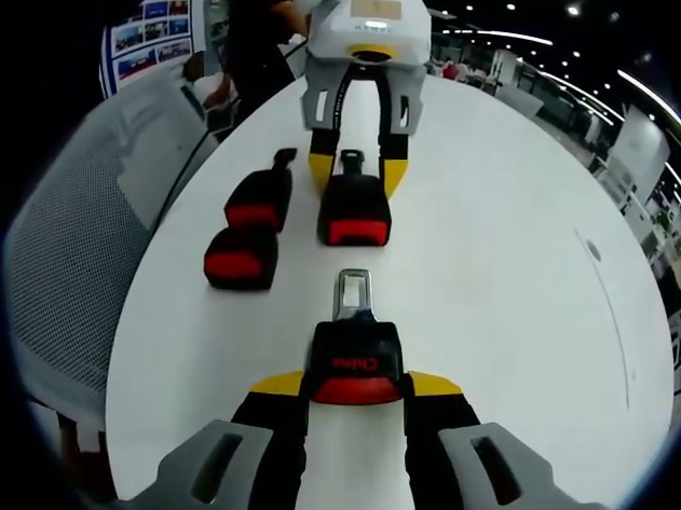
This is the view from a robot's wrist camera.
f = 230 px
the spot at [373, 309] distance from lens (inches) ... 6.0
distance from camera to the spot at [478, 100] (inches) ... 28.8
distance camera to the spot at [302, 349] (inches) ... 5.3
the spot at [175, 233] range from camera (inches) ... 7.8
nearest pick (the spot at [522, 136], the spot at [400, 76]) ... spot at [400, 76]
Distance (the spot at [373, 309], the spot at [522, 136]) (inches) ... 29.8
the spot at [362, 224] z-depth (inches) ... 6.5
